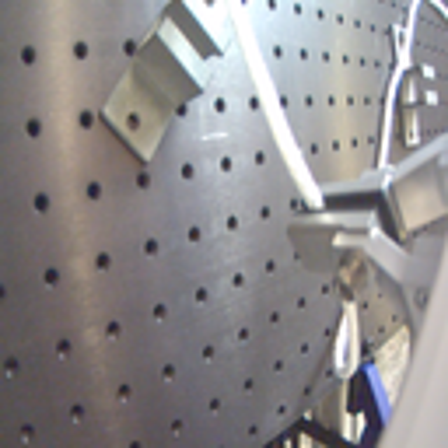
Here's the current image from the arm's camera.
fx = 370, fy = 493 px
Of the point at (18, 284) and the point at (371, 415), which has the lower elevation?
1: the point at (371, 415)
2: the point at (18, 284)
2
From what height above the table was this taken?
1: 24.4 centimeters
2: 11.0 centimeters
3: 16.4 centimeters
3
